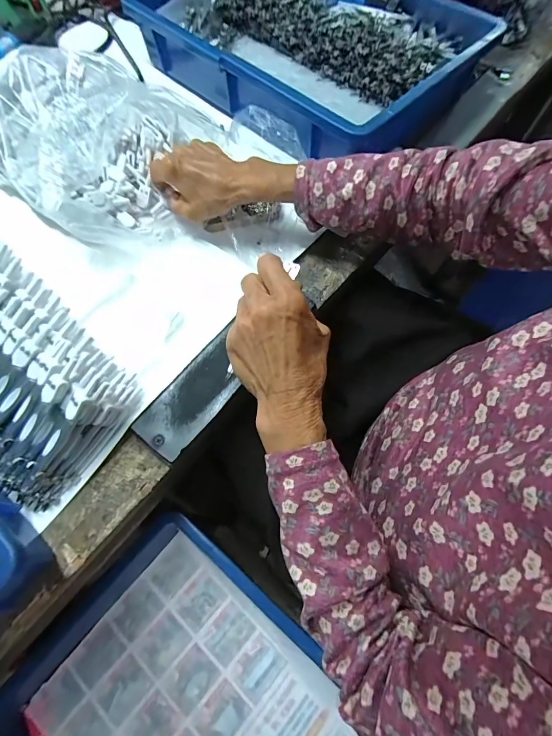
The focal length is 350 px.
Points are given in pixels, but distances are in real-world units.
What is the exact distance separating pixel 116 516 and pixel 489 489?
0.282 m

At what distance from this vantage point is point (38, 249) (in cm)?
43.1

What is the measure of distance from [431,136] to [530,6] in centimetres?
32.6

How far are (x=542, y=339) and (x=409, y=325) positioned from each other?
0.548 ft

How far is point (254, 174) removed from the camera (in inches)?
13.87

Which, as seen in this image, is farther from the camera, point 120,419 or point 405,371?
point 405,371

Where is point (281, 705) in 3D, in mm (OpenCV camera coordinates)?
(5, 381, 362)

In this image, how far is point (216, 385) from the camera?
0.326m

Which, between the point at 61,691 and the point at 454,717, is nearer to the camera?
the point at 454,717

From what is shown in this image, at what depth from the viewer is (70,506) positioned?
28.9 cm

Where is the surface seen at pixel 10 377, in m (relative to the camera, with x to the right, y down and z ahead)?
(-0.227, 0.010, 0.287)

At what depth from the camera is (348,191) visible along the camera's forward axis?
1.110 feet

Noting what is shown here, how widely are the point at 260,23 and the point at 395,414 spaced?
653mm

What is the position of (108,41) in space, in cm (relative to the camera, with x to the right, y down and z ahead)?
(-28.8, -55.0, 61.9)

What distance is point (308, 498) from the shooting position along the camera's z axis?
0.757 feet

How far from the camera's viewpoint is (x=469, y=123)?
533mm

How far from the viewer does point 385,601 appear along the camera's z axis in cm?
22.7

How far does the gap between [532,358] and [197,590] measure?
16.72 inches

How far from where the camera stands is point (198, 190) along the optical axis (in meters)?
0.363

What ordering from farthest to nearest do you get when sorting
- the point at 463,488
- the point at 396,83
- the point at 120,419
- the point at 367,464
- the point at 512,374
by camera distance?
the point at 396,83 → the point at 367,464 → the point at 120,419 → the point at 512,374 → the point at 463,488

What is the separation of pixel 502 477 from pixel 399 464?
11.4 centimetres

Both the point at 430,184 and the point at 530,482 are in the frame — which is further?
the point at 430,184

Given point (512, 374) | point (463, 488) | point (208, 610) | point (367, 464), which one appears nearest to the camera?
point (463, 488)
